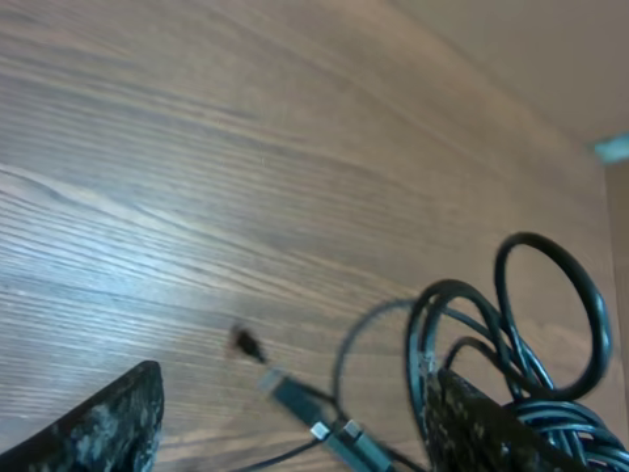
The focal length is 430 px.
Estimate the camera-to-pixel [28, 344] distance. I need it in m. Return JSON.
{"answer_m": 0.279}
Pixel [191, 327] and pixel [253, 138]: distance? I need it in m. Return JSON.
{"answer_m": 0.185}
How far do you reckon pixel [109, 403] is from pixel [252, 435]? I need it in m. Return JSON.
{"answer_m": 0.316}
